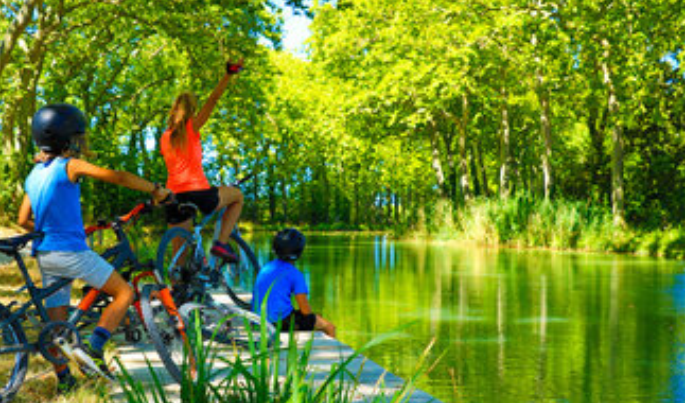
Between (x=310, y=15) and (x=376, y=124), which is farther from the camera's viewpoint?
(x=376, y=124)

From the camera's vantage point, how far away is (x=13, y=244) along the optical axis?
4.19m

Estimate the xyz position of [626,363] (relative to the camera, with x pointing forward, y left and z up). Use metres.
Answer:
(8.60, -2.90, -1.66)

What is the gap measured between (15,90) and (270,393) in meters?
29.2

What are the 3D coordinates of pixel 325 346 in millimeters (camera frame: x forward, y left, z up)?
(6417, 133, -1130)

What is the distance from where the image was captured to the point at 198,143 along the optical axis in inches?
288

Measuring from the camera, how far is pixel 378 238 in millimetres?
44933

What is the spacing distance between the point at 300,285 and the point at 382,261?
17.4m

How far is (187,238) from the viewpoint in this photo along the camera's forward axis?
262 inches

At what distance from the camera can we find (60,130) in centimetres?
438

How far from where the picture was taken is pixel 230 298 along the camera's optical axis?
27.8 feet

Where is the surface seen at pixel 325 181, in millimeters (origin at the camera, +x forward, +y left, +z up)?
(72545, 1511, 1710)

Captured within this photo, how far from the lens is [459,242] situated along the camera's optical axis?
35.0 meters

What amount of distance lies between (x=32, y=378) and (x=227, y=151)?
48.4 metres

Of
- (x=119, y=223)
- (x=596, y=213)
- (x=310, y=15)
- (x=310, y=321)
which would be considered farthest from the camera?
(x=596, y=213)

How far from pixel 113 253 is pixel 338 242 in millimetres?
34186

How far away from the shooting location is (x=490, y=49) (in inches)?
1184

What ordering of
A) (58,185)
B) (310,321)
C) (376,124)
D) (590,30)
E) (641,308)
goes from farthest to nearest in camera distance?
1. (376,124)
2. (590,30)
3. (641,308)
4. (310,321)
5. (58,185)

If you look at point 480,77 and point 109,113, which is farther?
point 109,113

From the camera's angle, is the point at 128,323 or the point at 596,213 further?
the point at 596,213

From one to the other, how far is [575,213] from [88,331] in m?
25.7

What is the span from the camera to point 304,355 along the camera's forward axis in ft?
9.80

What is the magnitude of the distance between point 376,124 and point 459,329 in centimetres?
2724
